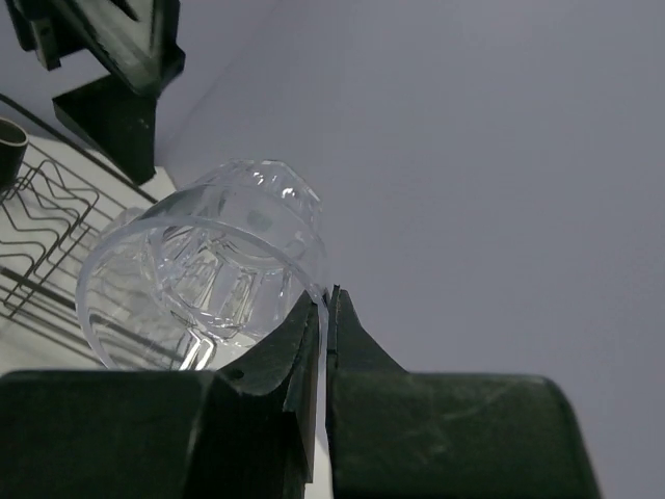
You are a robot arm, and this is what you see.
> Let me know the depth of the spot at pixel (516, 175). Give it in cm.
roughly 57.5cm
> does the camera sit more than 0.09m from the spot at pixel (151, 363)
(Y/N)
Y
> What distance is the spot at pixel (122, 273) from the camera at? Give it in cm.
roughly 15.4cm
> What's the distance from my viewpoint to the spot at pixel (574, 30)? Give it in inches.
roughly 21.1in
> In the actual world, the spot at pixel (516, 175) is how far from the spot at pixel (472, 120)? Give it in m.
roughly 0.108m
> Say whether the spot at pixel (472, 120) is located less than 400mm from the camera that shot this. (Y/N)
N
